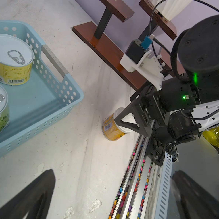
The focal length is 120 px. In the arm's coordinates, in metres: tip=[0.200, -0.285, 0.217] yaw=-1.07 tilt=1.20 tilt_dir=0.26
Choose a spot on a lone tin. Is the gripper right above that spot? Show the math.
Lone tin: at (111, 128)
Spot straight below the gripper: (57, 197)
Gap right in the image ≈ 0.087 m
Gap up in the image ≈ 0.137 m
Image right, in the arm's axes = (cos(yaw), sin(yaw)) = (cos(-1.07), sin(-1.07)) = (0.480, -0.877)
Image up, in the arm's axes = (-sin(yaw), cos(yaw)) = (0.877, 0.480)
Move = gap right · image right + gap up · image up = 0.087 · (0.480, -0.877) + 0.137 · (0.877, 0.480) = (0.162, -0.011) m
Target = tip + move = (0.200, -0.285) + (0.162, -0.011) = (0.362, -0.296) m
Distance to move = √(0.162² + (-0.011)²) = 0.162 m
Lined up (within 0.02 m)? 0.162 ≥ 0.02, so no
